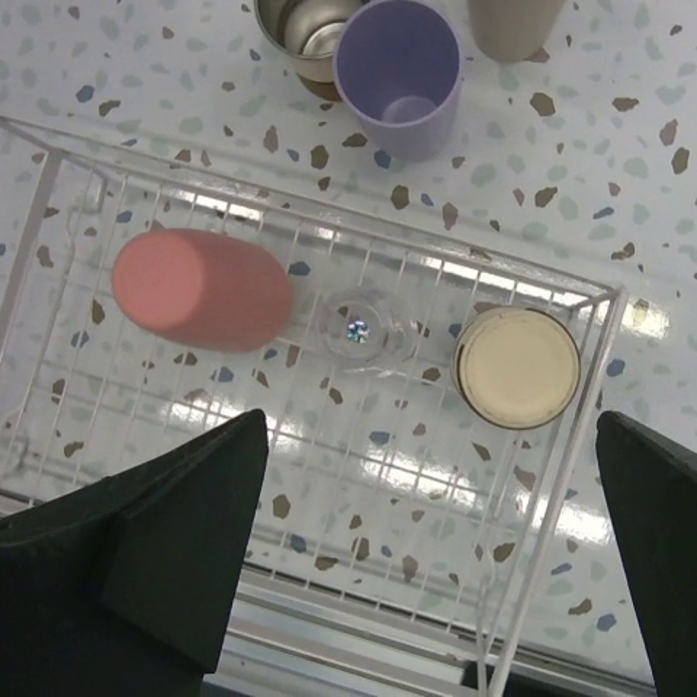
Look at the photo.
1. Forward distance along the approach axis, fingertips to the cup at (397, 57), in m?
About 0.315 metres along the axis.
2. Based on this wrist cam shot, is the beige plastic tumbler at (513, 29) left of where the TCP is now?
No
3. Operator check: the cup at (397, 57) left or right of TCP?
Left, I think.
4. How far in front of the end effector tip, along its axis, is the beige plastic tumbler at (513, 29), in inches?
That'd be 13.0 inches.
